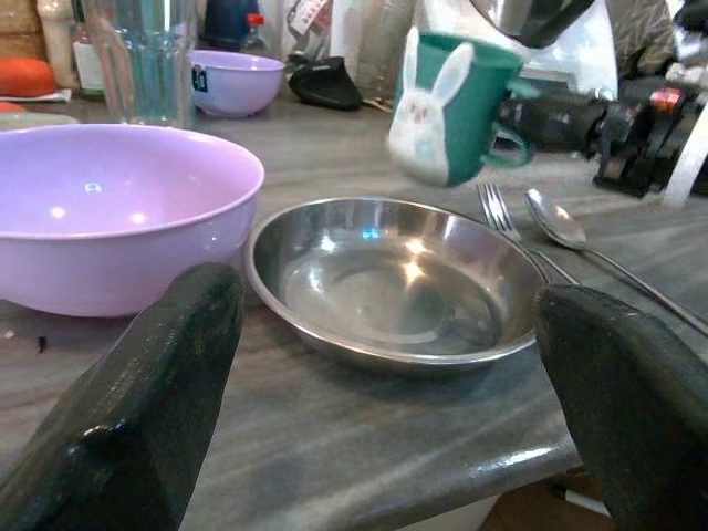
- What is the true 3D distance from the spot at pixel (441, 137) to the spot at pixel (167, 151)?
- 17.1 cm
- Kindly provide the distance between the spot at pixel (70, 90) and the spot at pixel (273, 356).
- 54.1 cm
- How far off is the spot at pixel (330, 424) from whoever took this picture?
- 17.9 cm
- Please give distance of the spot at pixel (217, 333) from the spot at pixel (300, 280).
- 16.6 cm
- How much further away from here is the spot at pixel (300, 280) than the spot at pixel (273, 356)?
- 4.3 cm
